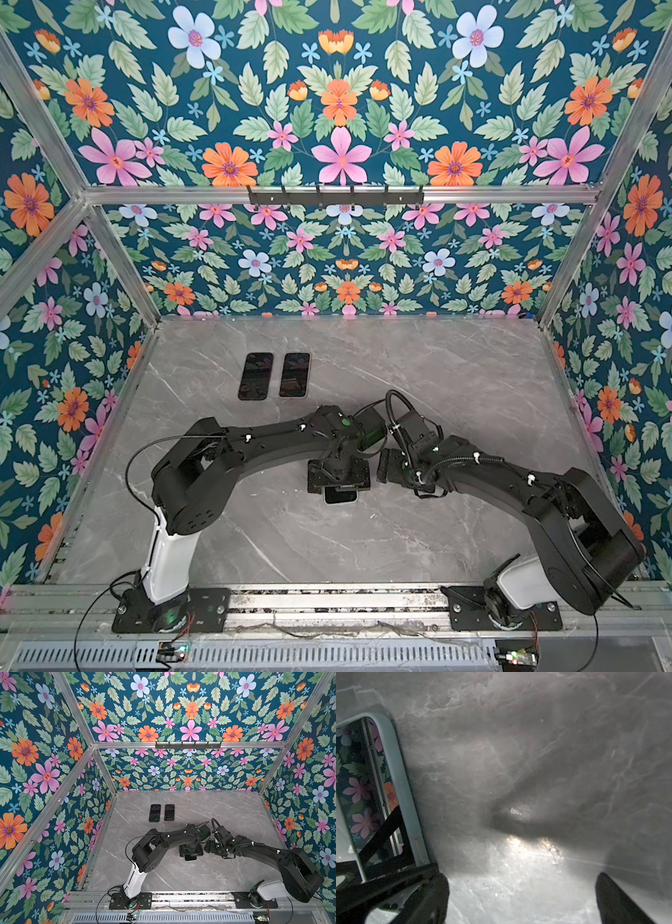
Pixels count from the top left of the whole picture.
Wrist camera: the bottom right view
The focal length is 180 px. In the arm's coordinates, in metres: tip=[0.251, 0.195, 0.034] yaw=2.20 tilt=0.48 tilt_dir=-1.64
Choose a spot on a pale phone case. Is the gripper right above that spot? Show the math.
Pale phone case: pixel (405, 788)
Going straight down, the gripper lands at: (531, 856)
Error right in the image ~ -0.097 m
Error up in the image ~ 0.036 m
Image right, in the arm's axes = (cos(yaw), sin(yaw)) = (cos(2.20), sin(2.20)) = (-0.589, 0.808)
Image up, in the arm's axes = (-sin(yaw), cos(yaw)) = (-0.808, -0.589)
Move = error right * image right + error up * image up = -0.097 * (-0.589, 0.808) + 0.036 * (-0.808, -0.589) = (0.028, -0.100) m
Goal = tip + move = (0.251, 0.195) + (0.028, -0.100) = (0.279, 0.095) m
Length of the move = sqrt(0.028**2 + (-0.100)**2) = 0.104 m
Lined up (within 0.02 m)? 0.104 >= 0.02, so no
